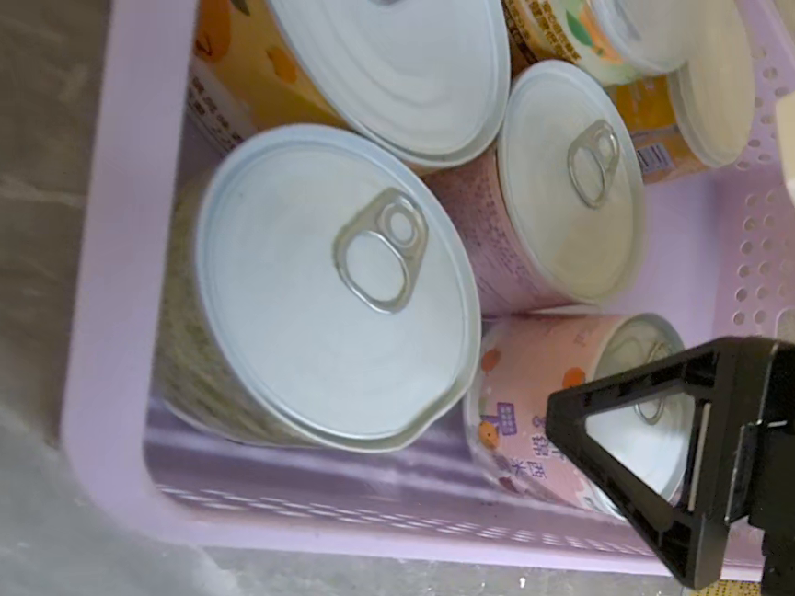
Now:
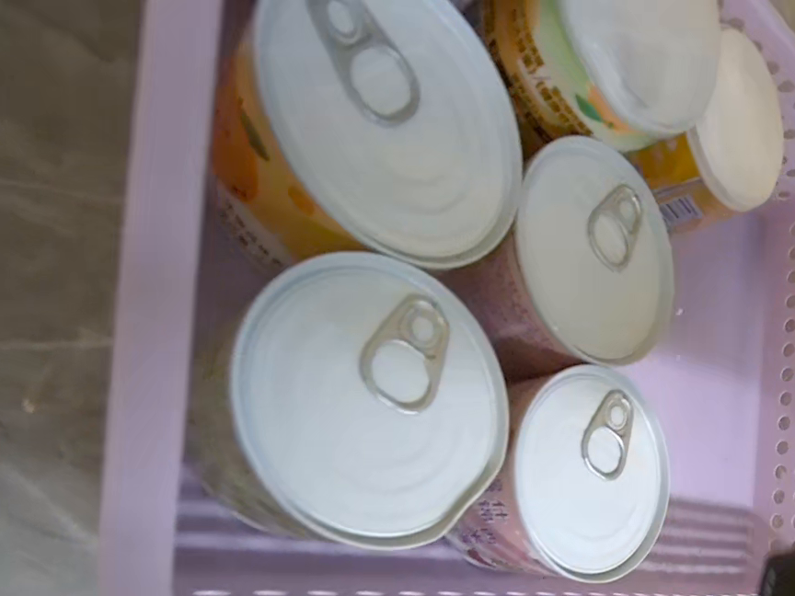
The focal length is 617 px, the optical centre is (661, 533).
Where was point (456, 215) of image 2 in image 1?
[442, 113]
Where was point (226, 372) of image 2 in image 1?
[191, 232]
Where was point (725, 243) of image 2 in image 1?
[684, 208]
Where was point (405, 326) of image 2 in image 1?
[383, 219]
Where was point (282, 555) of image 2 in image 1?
[224, 458]
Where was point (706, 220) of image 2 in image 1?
[675, 172]
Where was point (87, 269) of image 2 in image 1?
[15, 109]
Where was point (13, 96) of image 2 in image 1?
out of view
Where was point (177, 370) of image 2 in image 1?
[160, 209]
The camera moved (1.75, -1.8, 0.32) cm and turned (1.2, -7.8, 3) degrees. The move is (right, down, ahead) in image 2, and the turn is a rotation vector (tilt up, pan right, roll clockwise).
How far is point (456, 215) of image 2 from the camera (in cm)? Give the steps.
Same point in image 1: (442, 113)
Lens distortion: small, but non-square pixels can throw off triangulation
Depth ≈ 18.5 cm
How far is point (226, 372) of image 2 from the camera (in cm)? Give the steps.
Same point in image 1: (191, 232)
Lens distortion: small, but non-square pixels can throw off triangulation
Depth ≈ 14.6 cm
